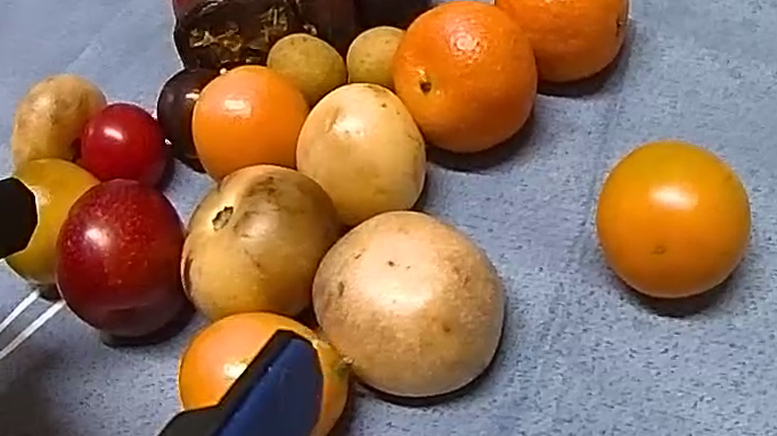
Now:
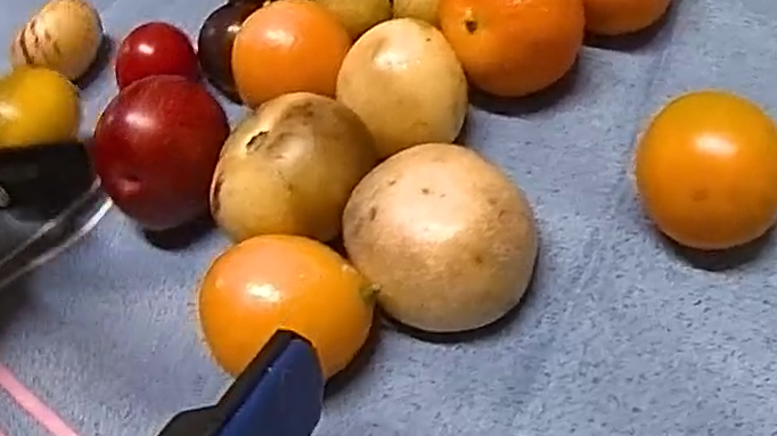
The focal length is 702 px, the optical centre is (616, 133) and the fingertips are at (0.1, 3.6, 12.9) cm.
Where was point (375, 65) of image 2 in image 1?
[333, 133]
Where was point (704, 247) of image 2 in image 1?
[668, 296]
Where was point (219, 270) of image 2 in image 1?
[195, 349]
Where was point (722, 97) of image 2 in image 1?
[678, 146]
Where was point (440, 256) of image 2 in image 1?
[409, 328]
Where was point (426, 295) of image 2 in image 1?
[399, 366]
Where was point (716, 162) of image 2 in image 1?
[674, 214]
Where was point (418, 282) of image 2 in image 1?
[390, 355]
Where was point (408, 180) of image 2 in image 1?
[373, 252]
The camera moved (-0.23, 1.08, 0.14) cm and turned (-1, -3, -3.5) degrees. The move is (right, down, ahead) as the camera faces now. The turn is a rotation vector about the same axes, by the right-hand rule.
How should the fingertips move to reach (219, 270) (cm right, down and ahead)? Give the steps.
Match in image 1: (195, 349)
Lens distortion: too large to triangulate
Estimated depth ~ 13.3 cm
Right of the camera ~ -8.6 cm
Down from the camera ~ 3.0 cm
From the fingertips = (right, down, depth) - fingertips = (-8.6, 3.0, 13.3) - (0.1, 3.6, 12.9) = (-8.7, -0.6, 0.4) cm
Between the fingers? no
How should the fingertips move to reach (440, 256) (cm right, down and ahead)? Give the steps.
Match in image 1: (409, 328)
Lens distortion: too large to triangulate
Estimated depth ~ 14.1 cm
Right of the camera = (x - centre x) * depth / focal length = (440 - 616) * 14.1 / 702 = -3.5 cm
Down from the camera = (y - centre y) * depth / focal length = (256 - 133) * 14.1 / 702 = 2.5 cm
From the fingertips = (right, down, depth) - fingertips = (-3.5, 2.5, 14.1) - (0.1, 3.6, 12.9) = (-3.6, -1.1, 1.2) cm
Between the fingers? maybe
